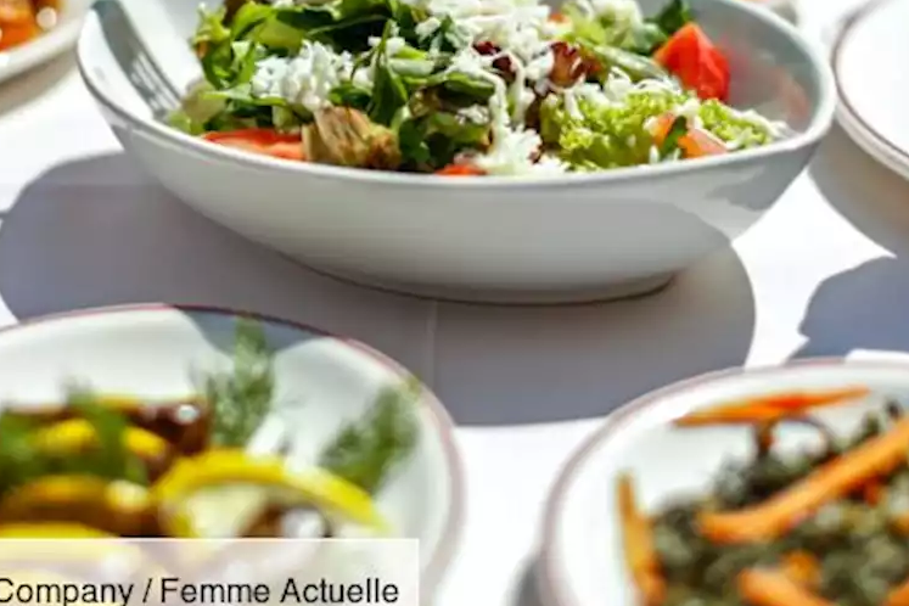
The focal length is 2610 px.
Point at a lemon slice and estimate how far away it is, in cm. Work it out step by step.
Position in the image: (237, 471)
Endpoints: (153, 493), (375, 501)
Size in pixels = √((375 − 153)² + (501 − 493)²) = 222 px
Actual size ≈ 5.2 cm
Depth = focal length × actual size ÷ size in pixels = 2610 × 5.2 ÷ 222 = 61.1 cm
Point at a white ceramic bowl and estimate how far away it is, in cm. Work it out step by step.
Position in the image: (465, 213)
Endpoints: (116, 133), (795, 177)
Size in pixels = √((795 − 116)² + (177 − 133)²) = 680 px
Actual size ≈ 18.9 cm
Depth = focal length × actual size ÷ size in pixels = 2610 × 18.9 ÷ 680 = 72.5 cm
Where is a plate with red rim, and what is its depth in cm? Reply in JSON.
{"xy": [136, 374], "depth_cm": 67.2}
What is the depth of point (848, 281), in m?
0.767
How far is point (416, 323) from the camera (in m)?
0.738
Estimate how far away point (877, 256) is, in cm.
78.1
